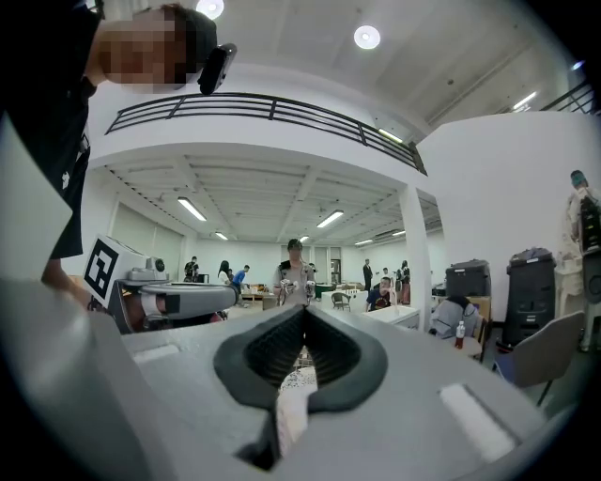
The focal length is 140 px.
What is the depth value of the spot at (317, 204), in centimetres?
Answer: 322.4 cm
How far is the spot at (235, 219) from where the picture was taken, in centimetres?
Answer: 396.9 cm
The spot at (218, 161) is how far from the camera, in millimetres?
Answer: 1691 mm
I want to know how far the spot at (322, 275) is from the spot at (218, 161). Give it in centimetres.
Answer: 515.5 cm
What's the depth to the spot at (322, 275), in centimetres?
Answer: 560.2 cm
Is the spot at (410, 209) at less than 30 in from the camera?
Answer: No
